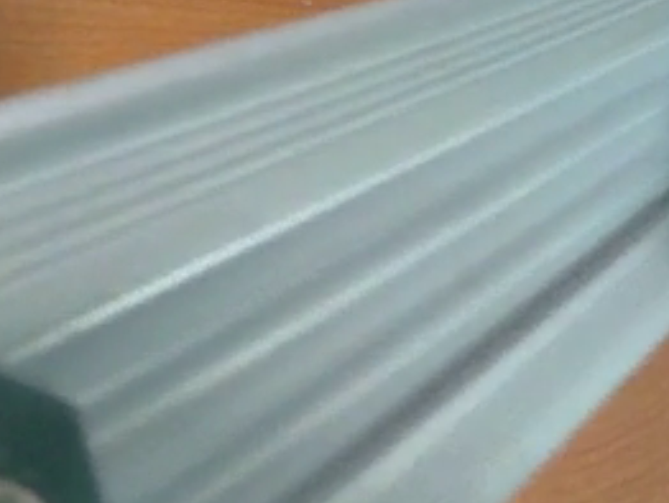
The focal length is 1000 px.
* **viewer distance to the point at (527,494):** 55.8 centimeters
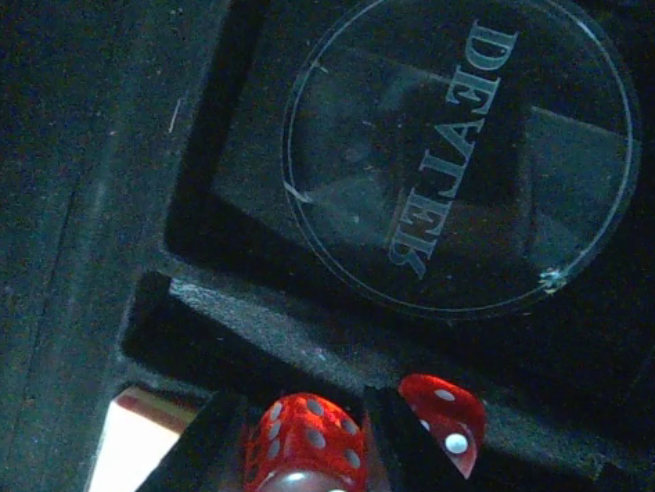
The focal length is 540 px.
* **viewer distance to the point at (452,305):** 10.3 centimeters
